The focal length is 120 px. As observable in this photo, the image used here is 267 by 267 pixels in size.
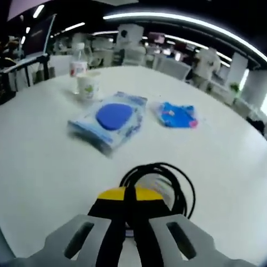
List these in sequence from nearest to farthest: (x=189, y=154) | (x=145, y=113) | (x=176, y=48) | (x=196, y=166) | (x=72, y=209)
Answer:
(x=72, y=209)
(x=196, y=166)
(x=189, y=154)
(x=145, y=113)
(x=176, y=48)

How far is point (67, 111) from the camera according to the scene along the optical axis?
274mm

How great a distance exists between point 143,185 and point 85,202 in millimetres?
88

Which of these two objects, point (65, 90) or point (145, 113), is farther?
point (65, 90)

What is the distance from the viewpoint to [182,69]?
137.9 centimetres

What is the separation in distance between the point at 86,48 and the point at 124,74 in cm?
275.8

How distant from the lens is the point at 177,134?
278mm

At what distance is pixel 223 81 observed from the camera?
3.68 meters

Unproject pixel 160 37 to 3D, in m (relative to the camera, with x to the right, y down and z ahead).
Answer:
(0.771, -2.705, 2.449)

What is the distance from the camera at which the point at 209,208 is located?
141 millimetres

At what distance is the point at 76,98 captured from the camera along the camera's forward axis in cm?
33.4

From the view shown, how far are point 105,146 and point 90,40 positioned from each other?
5.69 metres

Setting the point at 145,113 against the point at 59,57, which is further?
the point at 59,57

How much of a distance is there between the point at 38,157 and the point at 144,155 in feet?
0.65

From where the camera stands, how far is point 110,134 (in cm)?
22.5

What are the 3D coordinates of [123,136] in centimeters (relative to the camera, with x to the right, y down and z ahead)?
(-2.0, 0.5, 22.7)

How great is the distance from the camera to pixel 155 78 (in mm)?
705

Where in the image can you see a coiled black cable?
(160, 183)
